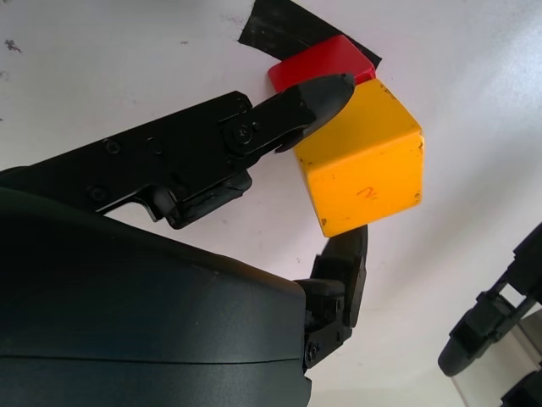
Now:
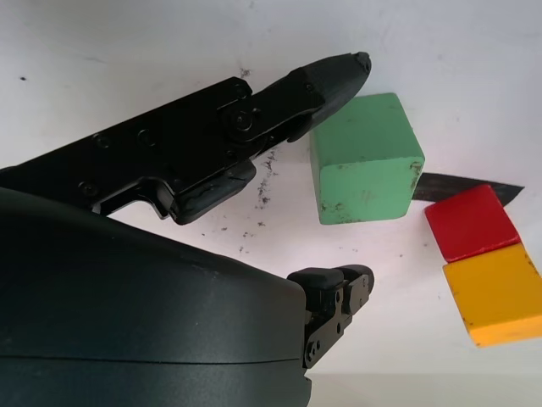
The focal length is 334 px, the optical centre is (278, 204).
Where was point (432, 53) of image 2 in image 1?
out of view
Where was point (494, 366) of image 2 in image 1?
[358, 363]
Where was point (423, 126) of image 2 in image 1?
out of view
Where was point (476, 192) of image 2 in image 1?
[336, 41]
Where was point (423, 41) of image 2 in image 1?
out of view
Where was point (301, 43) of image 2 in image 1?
out of view
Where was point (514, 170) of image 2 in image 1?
[378, 25]
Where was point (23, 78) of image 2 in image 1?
out of view
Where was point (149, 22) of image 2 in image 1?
out of view
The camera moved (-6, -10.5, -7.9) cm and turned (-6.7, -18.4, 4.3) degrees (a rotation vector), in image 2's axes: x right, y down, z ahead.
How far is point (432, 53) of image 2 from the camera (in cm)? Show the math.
Same point in image 1: out of view, so can't triangulate
Depth by eye ≈ 16.3 cm
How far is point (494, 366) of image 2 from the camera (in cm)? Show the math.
Same point in image 1: (358, 363)
Lens distortion: small
Corrected for the turn = (358, 363) rotated by (6.7, 18.4, -4.3) degrees = (490, 325)
Shift in y = 325 − 366 = -41 px
Pixels from centre = 325 − 204 = 121 px
Depth = (focal length × move down − pixels from centre × move ahead) ÷ shift = (334 × (-10.5) − 121 × (-7.9)) ÷ (-41) = (-3507 − (-955.9)) ÷ (-41) = -2551.1 ÷ (-41) = 62.2 cm
